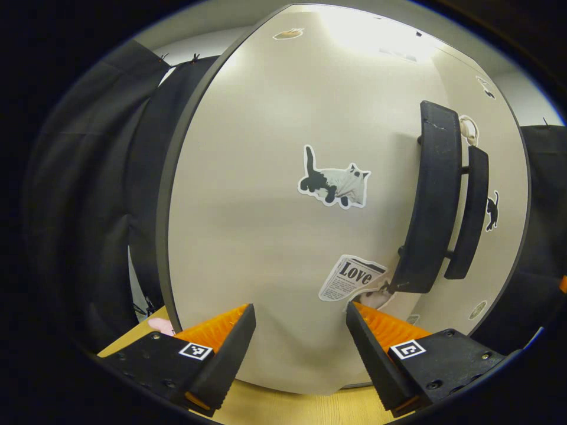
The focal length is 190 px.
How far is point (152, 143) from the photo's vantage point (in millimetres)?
571

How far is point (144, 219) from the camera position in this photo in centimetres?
57.4

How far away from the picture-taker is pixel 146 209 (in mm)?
573

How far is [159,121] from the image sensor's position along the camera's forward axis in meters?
0.569

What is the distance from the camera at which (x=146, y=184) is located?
1.864 feet
